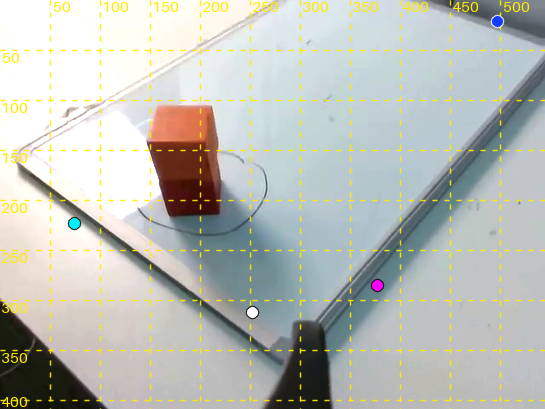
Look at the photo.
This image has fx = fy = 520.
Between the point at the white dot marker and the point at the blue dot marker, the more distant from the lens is the point at the blue dot marker.
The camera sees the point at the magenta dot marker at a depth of 0.46 m.
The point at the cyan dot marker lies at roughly 0.51 m from the camera.
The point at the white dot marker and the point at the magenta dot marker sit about 0.11 m from each other.
